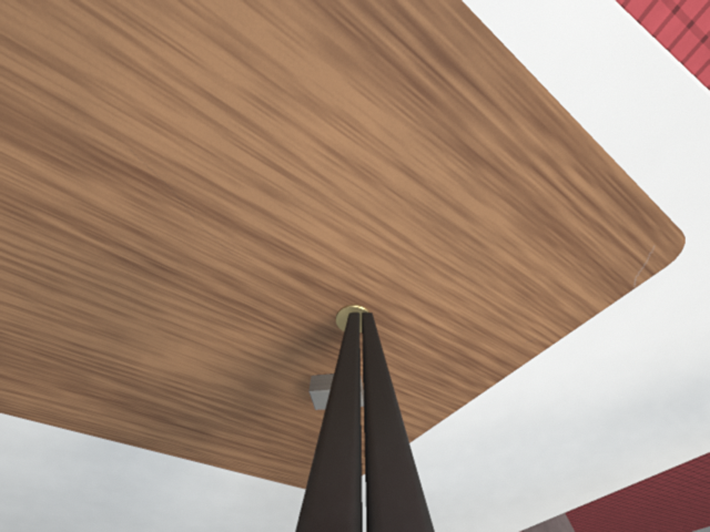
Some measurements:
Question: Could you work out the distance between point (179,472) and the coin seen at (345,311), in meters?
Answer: 0.247m

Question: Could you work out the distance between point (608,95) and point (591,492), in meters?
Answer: 0.374m

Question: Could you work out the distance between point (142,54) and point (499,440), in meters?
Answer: 0.310m

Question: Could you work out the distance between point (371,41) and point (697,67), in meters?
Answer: 1.152m

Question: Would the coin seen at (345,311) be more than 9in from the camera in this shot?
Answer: nope

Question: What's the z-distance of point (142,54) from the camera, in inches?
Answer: 3.3in

